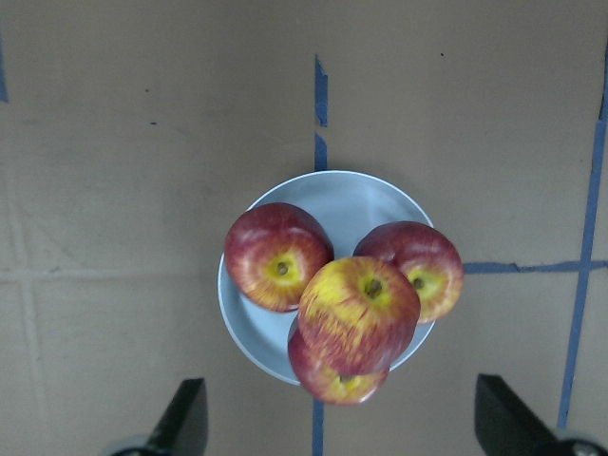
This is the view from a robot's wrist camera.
Does the point at (120, 71) lie farther from the camera than the point at (377, 424)?
Answer: no
I'd like the distance from the camera to the plate at (351, 196). Reply in plain English.
Answer: Close to 34.6 centimetres.
How much distance separates the camera from the point at (518, 65)? Reply in plain English.
Answer: It's about 34.3 centimetres away.
Estimate depth: the point at (420, 116). Reply in plain English.
Answer: About 34.5 centimetres.
I need to know if the point at (17, 326) is closer than 48 centimetres to the camera.
Answer: yes
What's the camera depth reading for the point at (82, 418)? Reply in plain English.
Answer: Depth: 37.4 centimetres.
Tell me the distance from the viewpoint to the point at (269, 162). Reply in plain English.
Answer: Close to 34.2 centimetres.
